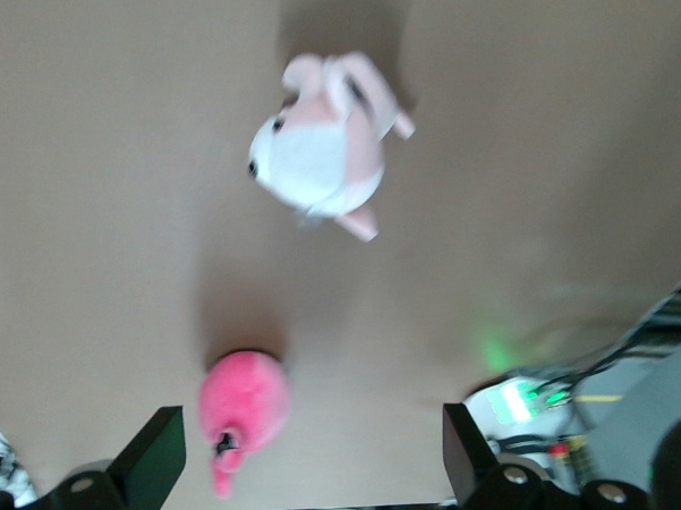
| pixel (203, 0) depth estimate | 16 in |
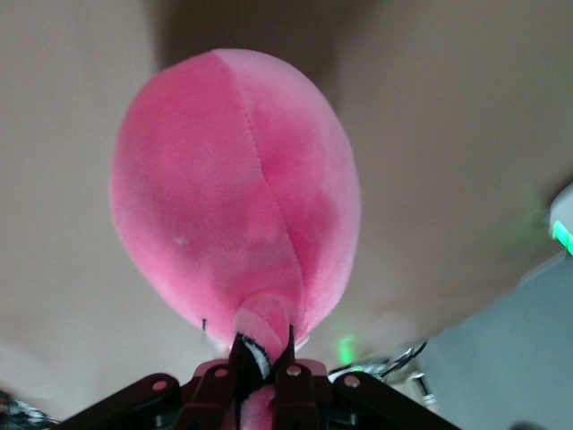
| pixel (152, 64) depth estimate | 10 in |
